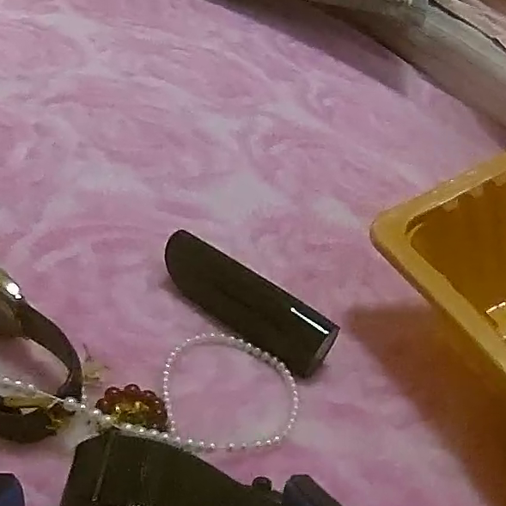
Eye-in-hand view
Since the red bead charm won't move, the black tube must go to the left in the image to meet it.
Looking at the image, the black tube is positioned relative to the red bead charm in this vertical direction: up.
